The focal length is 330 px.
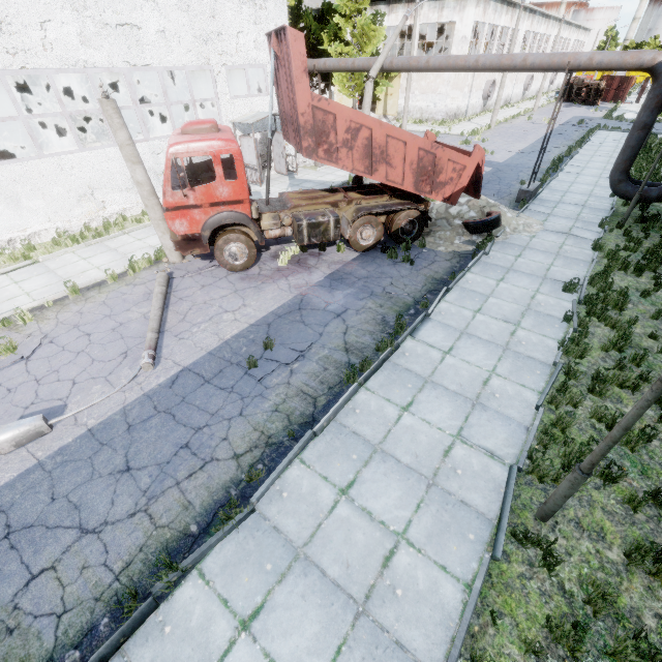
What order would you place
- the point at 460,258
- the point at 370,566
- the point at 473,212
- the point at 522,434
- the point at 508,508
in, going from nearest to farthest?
the point at 370,566 < the point at 508,508 < the point at 522,434 < the point at 460,258 < the point at 473,212

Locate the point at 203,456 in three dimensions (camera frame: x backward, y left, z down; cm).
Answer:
(-568, 219, 216)

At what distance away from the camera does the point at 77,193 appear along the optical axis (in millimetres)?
13000

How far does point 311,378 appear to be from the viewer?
706cm

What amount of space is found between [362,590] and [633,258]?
13.2 m

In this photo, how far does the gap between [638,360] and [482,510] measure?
5258 millimetres

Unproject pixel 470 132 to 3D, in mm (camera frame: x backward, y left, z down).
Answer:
(-29078, -12222, -17401)

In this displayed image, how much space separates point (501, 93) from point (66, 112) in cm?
3409

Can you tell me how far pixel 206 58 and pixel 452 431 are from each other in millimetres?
18312

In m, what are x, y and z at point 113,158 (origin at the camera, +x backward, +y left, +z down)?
(-13.49, 8.88, -7.02)

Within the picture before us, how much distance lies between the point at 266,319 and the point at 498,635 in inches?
283

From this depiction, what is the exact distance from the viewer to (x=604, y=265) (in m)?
10.7

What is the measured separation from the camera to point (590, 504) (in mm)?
4980

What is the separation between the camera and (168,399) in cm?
666

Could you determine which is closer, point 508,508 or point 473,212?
point 508,508

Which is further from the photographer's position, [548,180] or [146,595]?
[548,180]

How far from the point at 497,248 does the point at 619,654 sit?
10.7m

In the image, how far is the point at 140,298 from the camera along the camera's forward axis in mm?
9578

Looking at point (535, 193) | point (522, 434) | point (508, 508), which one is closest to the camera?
point (508, 508)

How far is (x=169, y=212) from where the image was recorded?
8.93 m

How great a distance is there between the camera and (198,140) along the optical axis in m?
8.25

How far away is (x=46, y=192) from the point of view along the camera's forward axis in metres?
12.3

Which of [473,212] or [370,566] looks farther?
[473,212]
